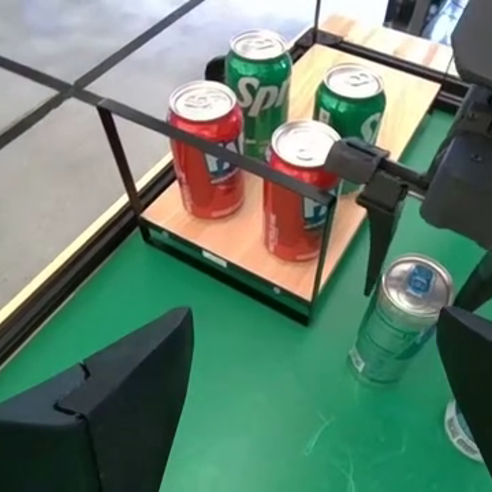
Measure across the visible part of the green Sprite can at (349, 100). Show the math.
Actual span ≈ 6.3 cm
Endpoints: (316, 92), (383, 109)
Apparent span = √((383 − 316)² + (109 − 92)²) = 69 px
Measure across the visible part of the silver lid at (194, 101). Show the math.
Actual span ≈ 5.5 cm
Endpoints: (170, 101), (235, 101)
Apparent span = 235 − 170 = 65 px
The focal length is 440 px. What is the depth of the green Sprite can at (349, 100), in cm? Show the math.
Distance from the camera = focal length × actual span / apparent span = 440 × 6.3 / 69 = 40.2 cm
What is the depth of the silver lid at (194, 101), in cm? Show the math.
Distance from the camera = focal length × actual span / apparent span = 440 × 5.5 / 65 = 37.2 cm
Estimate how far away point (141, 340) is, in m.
0.09
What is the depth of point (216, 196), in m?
0.43
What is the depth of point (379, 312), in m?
0.33
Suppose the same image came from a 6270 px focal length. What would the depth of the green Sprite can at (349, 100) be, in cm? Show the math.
Distance from the camera = focal length × actual span / apparent span = 6270 × 6.3 / 69 = 572.5 cm
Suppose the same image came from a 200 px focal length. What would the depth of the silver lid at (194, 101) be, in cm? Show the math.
Distance from the camera = focal length × actual span / apparent span = 200 × 5.5 / 65 = 16.9 cm
